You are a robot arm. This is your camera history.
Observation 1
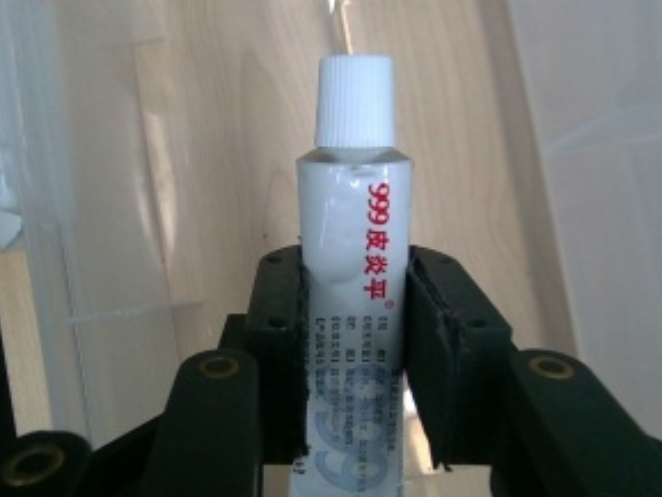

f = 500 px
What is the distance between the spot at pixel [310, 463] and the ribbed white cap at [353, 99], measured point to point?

6.8cm

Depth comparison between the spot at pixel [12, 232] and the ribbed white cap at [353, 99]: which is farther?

the spot at pixel [12, 232]

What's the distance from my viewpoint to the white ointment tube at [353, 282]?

9.1cm

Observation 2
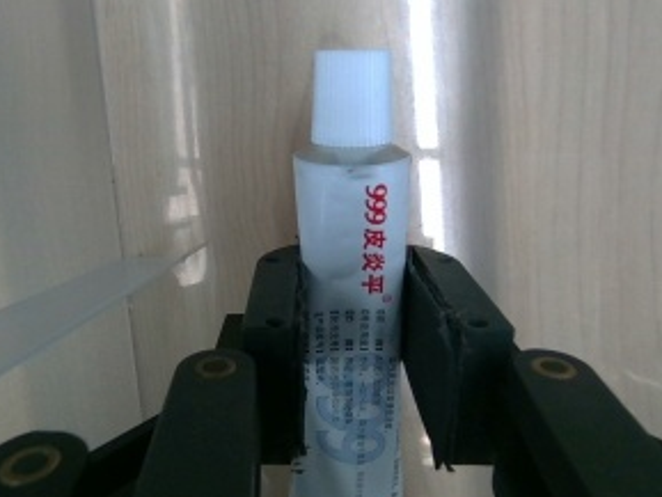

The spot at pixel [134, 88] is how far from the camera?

11.9cm

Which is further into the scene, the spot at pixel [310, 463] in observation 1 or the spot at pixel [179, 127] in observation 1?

the spot at pixel [179, 127] in observation 1

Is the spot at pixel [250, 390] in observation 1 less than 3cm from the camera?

no

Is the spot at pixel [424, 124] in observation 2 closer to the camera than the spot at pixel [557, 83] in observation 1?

yes

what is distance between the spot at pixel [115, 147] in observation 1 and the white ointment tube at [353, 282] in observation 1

16.8cm

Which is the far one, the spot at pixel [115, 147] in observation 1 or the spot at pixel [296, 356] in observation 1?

the spot at pixel [115, 147] in observation 1

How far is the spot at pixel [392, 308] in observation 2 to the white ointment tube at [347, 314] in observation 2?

0.9cm

